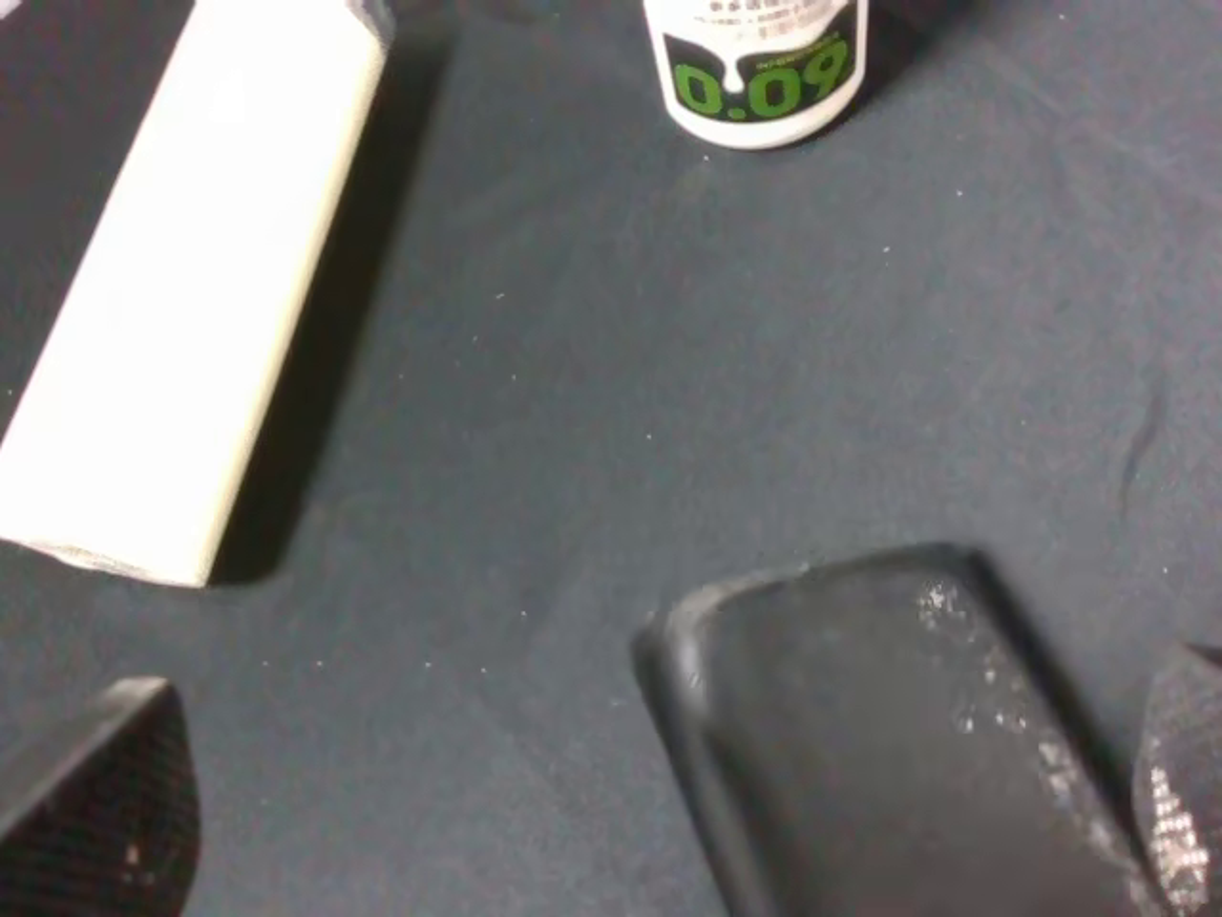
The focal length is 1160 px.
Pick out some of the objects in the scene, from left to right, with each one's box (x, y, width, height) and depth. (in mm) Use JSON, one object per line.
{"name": "white rectangular block", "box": [0, 0, 391, 586], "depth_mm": 258}
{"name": "white bottle", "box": [643, 0, 226, 149], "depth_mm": 268}

